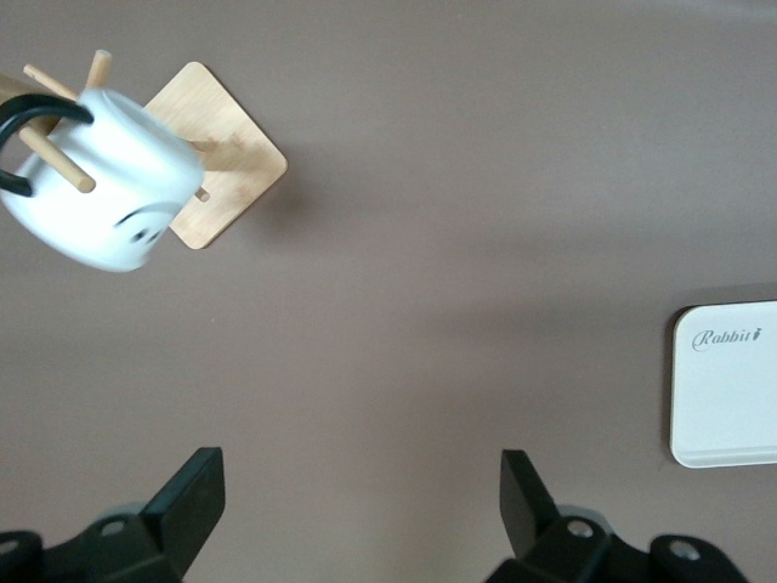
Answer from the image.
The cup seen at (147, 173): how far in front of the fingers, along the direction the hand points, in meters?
0.132 m in the pointing direction.
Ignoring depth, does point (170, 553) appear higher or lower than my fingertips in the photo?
Point (170, 553) is lower in the photo.
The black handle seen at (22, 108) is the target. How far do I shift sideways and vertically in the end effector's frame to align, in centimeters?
Move the gripper 18.7 cm to the left and 15.4 cm up.
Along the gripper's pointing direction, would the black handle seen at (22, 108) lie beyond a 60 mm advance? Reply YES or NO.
YES
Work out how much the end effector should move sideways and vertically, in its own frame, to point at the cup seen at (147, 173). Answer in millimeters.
In the gripper's frame, pointing the fingers straight at the cup seen at (147, 173) calls for a shift of 139 mm to the left and 127 mm up.
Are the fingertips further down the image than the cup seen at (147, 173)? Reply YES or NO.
YES.
